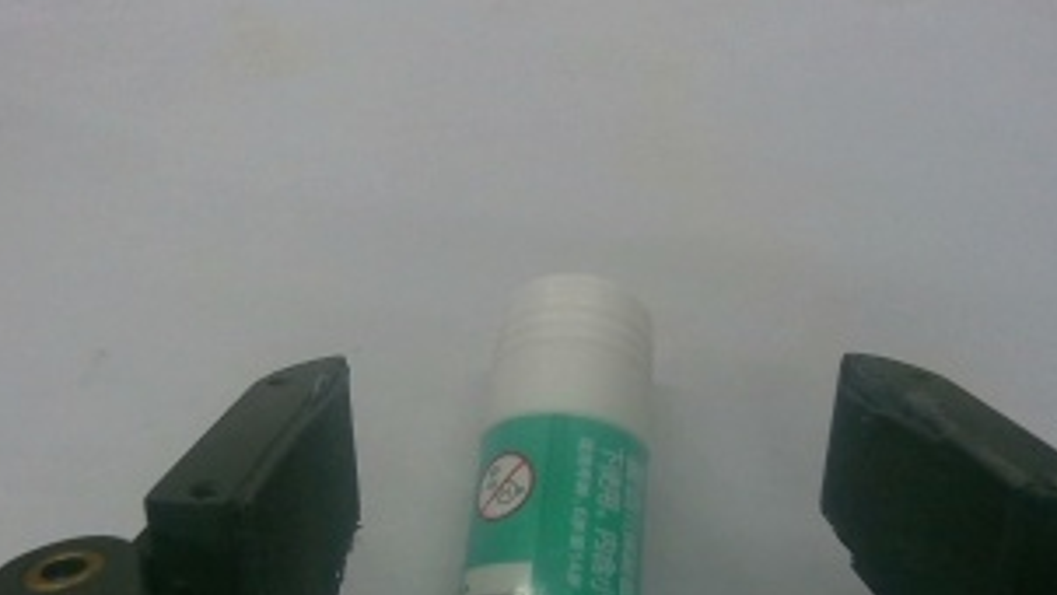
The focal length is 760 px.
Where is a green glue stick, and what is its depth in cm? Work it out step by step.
Position in the image: (551, 572)
Edge pixels: (466, 552), (637, 562)
Span in pixels = √((637 - 466)² + (562 - 552)²) = 171 px
Real span ≈ 2.3 cm
Depth = focal length × real span / span in pixels = 760 × 2.3 / 171 = 10.2 cm
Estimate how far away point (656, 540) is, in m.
0.125
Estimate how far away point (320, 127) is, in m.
0.177
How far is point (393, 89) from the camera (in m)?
0.183
